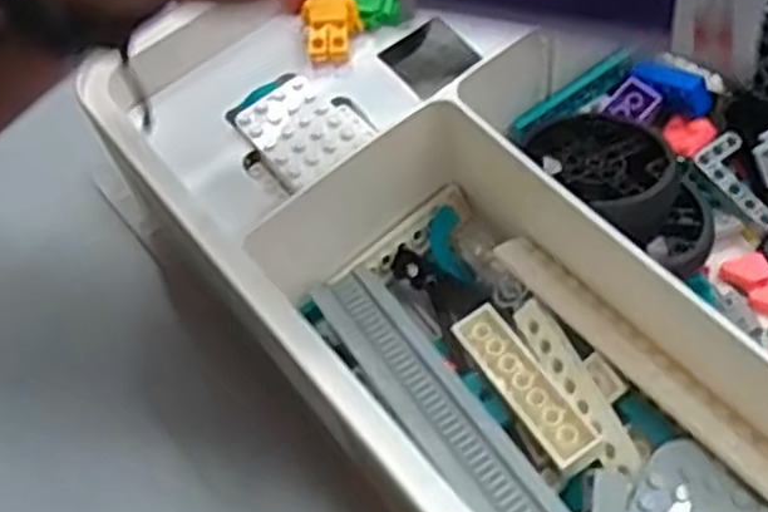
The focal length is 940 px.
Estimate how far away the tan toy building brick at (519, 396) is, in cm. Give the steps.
Edge pixels: (467, 317), (587, 462)
True size: about 6.3 cm
Apparent size = sqrt((587 - 467)^2 + (462 - 317)^2) = 188 px
Depth = focal length * true size / apparent size = 940 * 6.3 / 188 = 31.5 cm
